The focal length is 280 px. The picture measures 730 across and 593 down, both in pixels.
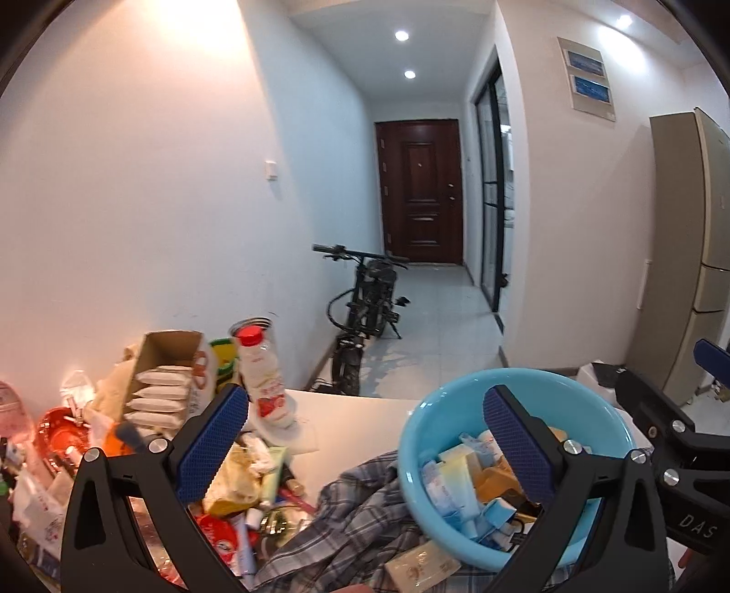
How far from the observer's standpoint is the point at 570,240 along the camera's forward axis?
3.869 ft

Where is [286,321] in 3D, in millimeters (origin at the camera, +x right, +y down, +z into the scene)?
(-398, 87, 1408)

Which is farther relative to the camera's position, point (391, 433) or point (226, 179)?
point (226, 179)

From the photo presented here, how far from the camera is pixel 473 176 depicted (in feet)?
9.575

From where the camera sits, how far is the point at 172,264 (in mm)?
692

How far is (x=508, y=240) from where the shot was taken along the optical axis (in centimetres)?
230.1

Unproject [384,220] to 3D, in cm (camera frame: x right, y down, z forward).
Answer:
(30.8, -121.6, 391.0)

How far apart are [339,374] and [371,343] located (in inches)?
30.13

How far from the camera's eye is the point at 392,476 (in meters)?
0.320

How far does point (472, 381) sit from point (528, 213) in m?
1.251

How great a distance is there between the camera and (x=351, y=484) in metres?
0.319

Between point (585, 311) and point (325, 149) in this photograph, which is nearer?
point (585, 311)

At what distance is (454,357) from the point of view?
1.888 meters

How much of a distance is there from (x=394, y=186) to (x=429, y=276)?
4.492 feet

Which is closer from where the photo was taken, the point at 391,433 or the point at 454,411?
the point at 454,411

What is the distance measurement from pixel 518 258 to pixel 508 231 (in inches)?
40.30

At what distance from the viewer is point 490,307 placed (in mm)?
2576
